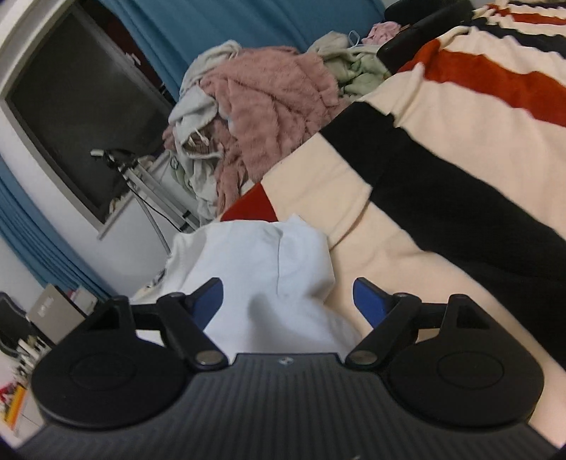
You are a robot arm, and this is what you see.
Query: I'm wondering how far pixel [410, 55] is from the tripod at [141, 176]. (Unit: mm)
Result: 1301
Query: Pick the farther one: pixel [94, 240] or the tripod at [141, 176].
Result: pixel [94, 240]
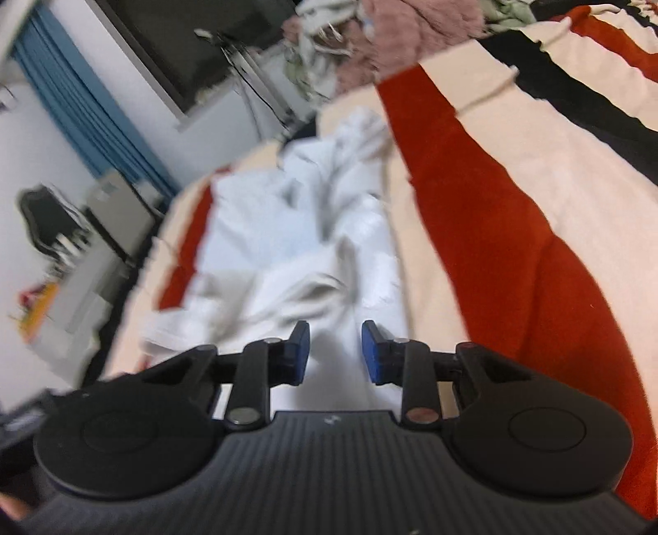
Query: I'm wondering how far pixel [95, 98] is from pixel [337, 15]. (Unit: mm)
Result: 1531
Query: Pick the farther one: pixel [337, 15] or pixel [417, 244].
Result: pixel [337, 15]
